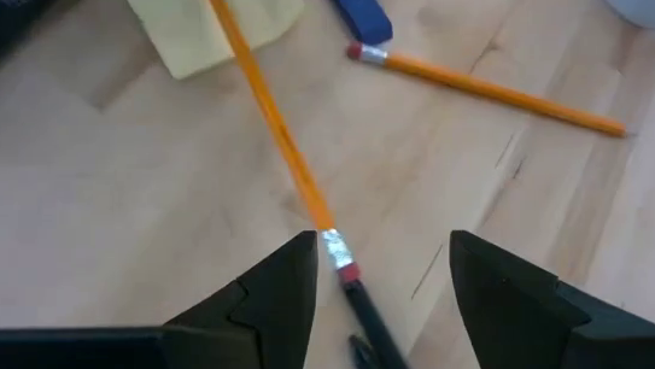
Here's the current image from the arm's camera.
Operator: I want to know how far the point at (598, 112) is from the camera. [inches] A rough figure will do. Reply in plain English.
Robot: Seen from the camera, the point at (598, 112) lies at a depth of 9 in.
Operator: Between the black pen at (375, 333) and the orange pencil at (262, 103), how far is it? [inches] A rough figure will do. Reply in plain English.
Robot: Measured point to point, the orange pencil at (262, 103) and the black pen at (375, 333) are 5 in apart.
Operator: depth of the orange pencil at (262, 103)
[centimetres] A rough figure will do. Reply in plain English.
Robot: Along the camera's viewing axis, the orange pencil at (262, 103) is 19 cm out.
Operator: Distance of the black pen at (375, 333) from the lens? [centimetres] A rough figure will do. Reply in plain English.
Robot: From the lens, the black pen at (375, 333) is about 17 cm away.
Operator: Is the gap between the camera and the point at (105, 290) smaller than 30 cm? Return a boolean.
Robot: true
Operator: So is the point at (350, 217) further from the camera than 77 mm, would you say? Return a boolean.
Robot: true
